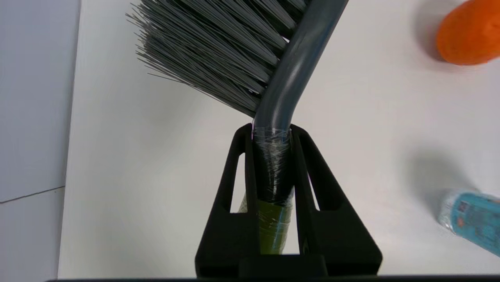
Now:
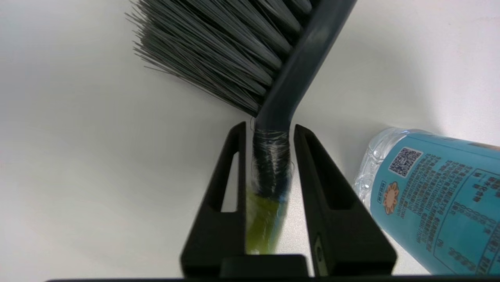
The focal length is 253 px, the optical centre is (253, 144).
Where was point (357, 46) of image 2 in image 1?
[427, 156]
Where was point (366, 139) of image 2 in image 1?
[443, 194]
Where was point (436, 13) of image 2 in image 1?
[459, 135]
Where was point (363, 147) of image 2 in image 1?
[442, 198]
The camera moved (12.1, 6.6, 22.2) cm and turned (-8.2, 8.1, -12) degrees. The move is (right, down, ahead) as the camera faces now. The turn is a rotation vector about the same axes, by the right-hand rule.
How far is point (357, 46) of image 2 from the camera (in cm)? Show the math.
Same point in image 1: (427, 156)
Lens distortion: small
With the camera's turn undone = (427, 156) rotated by (8.2, -8.1, 12) degrees = (376, 150)
Parallax in y = 150 − 46 = 104 px
Pixels from centre = 150 − 144 = 6 px
Depth = (focal length × move down − pixels from centre × move ahead) / parallax = (253 × 6.6 − 6 × 22.2) / 104 = (1669.8 − 133.2) / 104 = 1536.6 / 104 = 14.8 cm
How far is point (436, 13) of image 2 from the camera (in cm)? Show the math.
Same point in image 1: (459, 135)
Lens distortion: small
With the camera's turn undone = (459, 135) rotated by (8.2, -8.1, 12) degrees = (407, 137)
Parallax in y = 137 − 13 = 124 px
Pixels from centre = 137 − 144 = -7 px
Depth = (focal length × move down − pixels from centre × move ahead) / parallax = (253 × 6.6 − (-7) × 22.2) / 124 = (1669.8 − (-155.4)) / 124 = 1825.2 / 124 = 14.7 cm
